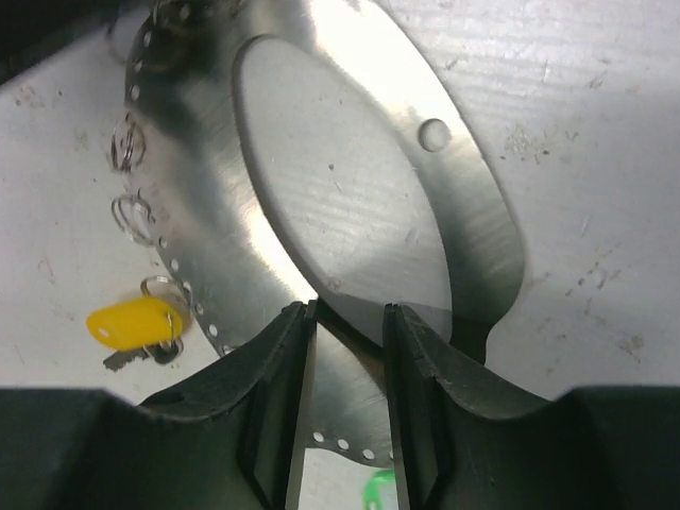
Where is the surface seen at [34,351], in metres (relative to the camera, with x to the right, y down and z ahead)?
(-0.161, 0.051, 0.247)

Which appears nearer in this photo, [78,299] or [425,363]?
[425,363]

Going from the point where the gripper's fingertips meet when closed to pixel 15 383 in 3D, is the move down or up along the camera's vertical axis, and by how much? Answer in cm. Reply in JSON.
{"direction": "down", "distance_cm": 5.4}

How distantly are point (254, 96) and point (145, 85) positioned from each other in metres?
0.046

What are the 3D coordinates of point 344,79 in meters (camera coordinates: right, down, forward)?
(0.002, -0.053, 0.138)

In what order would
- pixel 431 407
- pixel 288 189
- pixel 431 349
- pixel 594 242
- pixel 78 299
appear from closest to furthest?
pixel 431 407 < pixel 431 349 < pixel 594 242 < pixel 288 189 < pixel 78 299

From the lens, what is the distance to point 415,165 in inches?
5.34

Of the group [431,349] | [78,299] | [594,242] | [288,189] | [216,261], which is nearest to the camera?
[431,349]

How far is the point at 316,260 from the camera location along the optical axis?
159 mm

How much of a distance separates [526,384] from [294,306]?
0.074 meters

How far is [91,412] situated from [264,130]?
0.132 meters

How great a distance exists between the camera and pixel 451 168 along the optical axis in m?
0.131

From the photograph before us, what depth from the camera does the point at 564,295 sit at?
0.127 m

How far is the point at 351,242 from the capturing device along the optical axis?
5.95 inches

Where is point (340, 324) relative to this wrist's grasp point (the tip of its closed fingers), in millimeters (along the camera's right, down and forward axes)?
(-3, 6, 11)

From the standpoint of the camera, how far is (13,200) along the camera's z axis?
0.222m

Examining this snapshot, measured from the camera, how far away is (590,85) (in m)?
0.112

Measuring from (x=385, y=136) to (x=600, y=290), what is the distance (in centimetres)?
7.5

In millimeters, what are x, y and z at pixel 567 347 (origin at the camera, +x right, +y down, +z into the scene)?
(66, 27, 130)

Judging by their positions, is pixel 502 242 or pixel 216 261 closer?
pixel 502 242

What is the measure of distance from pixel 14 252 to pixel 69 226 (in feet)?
0.155

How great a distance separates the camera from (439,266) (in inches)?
5.53

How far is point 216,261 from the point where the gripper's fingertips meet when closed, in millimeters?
59

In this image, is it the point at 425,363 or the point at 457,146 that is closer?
the point at 425,363

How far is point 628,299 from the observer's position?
12.0 centimetres

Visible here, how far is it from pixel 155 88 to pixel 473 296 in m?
0.131

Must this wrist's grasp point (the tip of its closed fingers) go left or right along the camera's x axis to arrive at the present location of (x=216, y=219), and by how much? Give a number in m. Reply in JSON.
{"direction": "left", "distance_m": 0.048}
